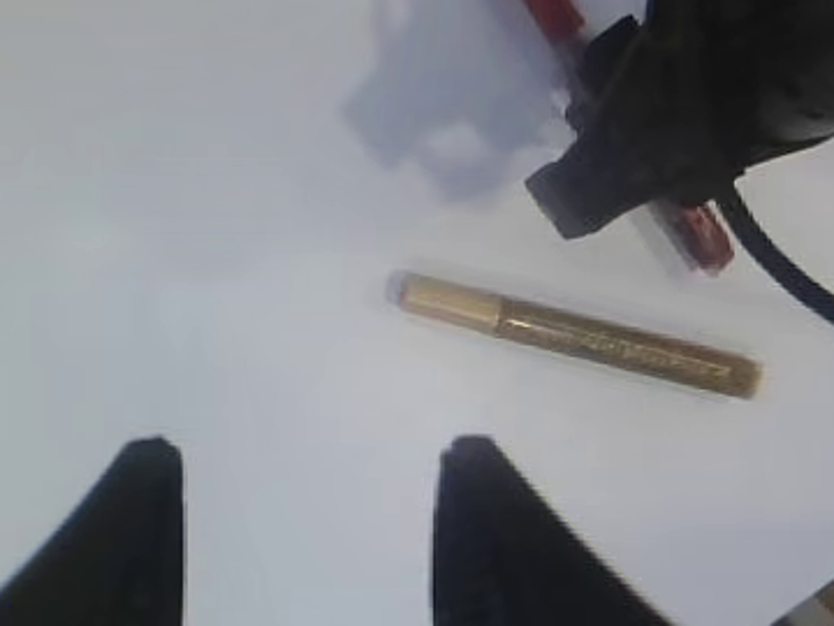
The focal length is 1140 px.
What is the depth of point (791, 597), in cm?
40.6
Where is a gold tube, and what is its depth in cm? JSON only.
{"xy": [631, 348], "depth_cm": 38.8}
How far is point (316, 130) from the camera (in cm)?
38.5
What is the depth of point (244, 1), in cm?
38.2
